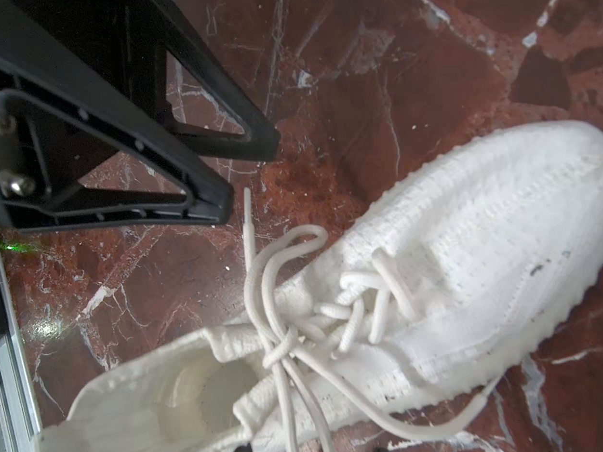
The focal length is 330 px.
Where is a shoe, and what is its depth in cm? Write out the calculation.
Position in the image: (468, 262)
Edges: (82, 389), (600, 268)
Size in the image = √((600 - 82)² + (389 - 268)²) = 532 px
True size ≈ 21.2 cm
Distance from the camera = focal length · true size / size in the image = 330 · 21.2 / 532 = 13.2 cm
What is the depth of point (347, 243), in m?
0.149
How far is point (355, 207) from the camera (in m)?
0.189
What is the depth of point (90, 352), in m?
0.275
